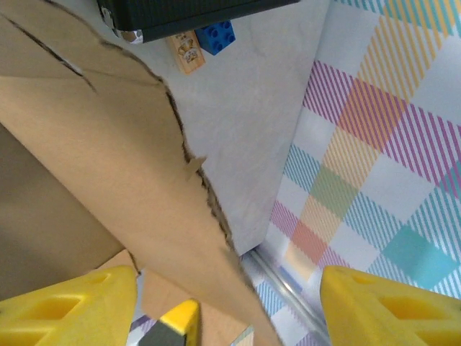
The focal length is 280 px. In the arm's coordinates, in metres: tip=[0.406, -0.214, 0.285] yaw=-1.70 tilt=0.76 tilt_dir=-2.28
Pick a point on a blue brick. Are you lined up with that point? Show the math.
Blue brick: at (217, 36)
Where the gripper would land, going straight down: (28, 32)
Offset right in the image ≈ 0.156 m
Offset up in the image ≈ -0.029 m
Image right, in the arm's axes = (cos(yaw), sin(yaw)) = (cos(-1.70), sin(-1.70)) = (-0.129, -0.992)
Image up, in the arm's axes = (-sin(yaw), cos(yaw)) = (0.992, -0.129)
Move = offset right × image right + offset up × image up = 0.156 × (-0.129, -0.992) + (-0.029) × (0.992, -0.129) = (-0.049, -0.151) m
Goal = tip + move = (0.406, -0.214) + (-0.049, -0.151) = (0.357, -0.365) m
Distance to move = √((-0.049)² + (-0.151)²) = 0.159 m
Lined up (within 0.02 m)? 0.159 ≥ 0.02, so no
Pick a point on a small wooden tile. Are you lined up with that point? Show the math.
Small wooden tile: at (185, 51)
Where the gripper would land, going straight down: (28, 32)
Offset right in the image ≈ 0.132 m
Offset up in the image ≈ -0.047 m
Image right, in the arm's axes = (cos(yaw), sin(yaw)) = (cos(-1.70), sin(-1.70)) = (-0.129, -0.992)
Image up, in the arm's axes = (-sin(yaw), cos(yaw)) = (0.992, -0.129)
Move = offset right × image right + offset up × image up = 0.132 × (-0.129, -0.992) + (-0.047) × (0.992, -0.129) = (-0.064, -0.125) m
Goal = tip + move = (0.406, -0.214) + (-0.064, -0.125) = (0.342, -0.339) m
Distance to move = √((-0.064)² + (-0.125)²) = 0.140 m
Lined up (within 0.02 m)? 0.140 ≥ 0.02, so no
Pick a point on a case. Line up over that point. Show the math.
Case: at (187, 11)
Where the gripper would land, going straight down: (28, 32)
Offset right in the image ≈ 0.110 m
Offset up in the image ≈ 0.009 m
Image right, in the arm's axes = (cos(yaw), sin(yaw)) = (cos(-1.70), sin(-1.70)) = (-0.129, -0.992)
Image up, in the arm's axes = (-sin(yaw), cos(yaw)) = (0.992, -0.129)
Move = offset right × image right + offset up × image up = 0.110 × (-0.129, -0.992) + 0.009 × (0.992, -0.129) = (-0.005, -0.110) m
Goal = tip + move = (0.406, -0.214) + (-0.005, -0.110) = (0.401, -0.324) m
Distance to move = √((-0.005)² + (-0.110)²) = 0.110 m
Lined up before the move (within 0.02 m)? 0.110 ≥ 0.02, so no
